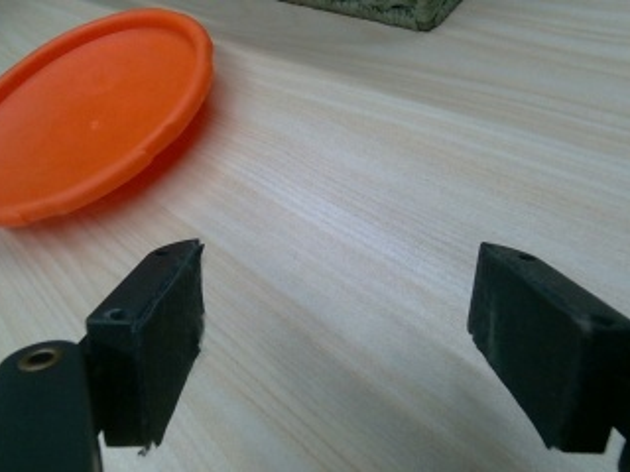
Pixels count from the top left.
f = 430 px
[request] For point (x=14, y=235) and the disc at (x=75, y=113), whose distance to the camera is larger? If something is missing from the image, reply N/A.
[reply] the disc at (x=75, y=113)
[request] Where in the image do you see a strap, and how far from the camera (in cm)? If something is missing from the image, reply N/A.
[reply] N/A
